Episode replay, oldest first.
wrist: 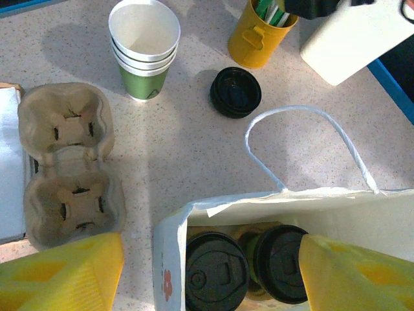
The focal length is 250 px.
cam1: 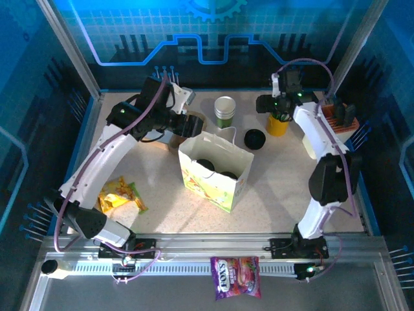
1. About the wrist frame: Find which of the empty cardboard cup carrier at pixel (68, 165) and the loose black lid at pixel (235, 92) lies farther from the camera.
The loose black lid
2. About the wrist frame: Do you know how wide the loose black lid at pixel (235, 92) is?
About 8.9 cm
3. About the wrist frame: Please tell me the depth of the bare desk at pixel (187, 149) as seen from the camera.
About 43.1 cm
